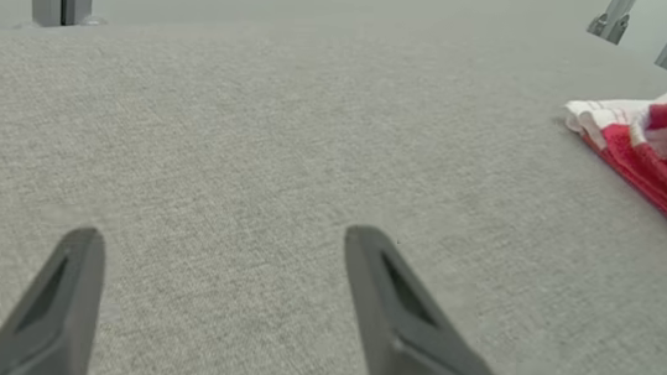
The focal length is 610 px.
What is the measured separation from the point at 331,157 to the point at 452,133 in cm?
7.7

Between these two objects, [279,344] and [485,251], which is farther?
[485,251]

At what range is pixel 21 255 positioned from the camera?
0.559 ft

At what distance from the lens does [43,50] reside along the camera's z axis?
29.2 cm

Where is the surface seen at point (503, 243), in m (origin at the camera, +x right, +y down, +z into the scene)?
(0.062, 0.021, 0.243)

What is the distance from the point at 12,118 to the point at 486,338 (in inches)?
7.39

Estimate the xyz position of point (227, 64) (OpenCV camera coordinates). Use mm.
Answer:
(-56, -64, 318)

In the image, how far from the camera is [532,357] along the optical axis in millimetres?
200

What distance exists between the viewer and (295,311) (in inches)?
7.28

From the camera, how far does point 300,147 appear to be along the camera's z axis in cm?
25.8

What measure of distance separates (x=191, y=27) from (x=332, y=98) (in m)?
0.117

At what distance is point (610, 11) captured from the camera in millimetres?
1150

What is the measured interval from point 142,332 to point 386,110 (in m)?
0.182

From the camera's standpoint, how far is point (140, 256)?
0.183 meters

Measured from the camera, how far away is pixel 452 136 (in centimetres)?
30.3

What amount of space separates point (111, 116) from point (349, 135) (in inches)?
4.09

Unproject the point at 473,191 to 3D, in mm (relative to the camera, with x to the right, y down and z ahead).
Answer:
(57, 2, 266)

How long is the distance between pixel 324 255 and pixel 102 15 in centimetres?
52.7

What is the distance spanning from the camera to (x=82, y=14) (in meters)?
0.611
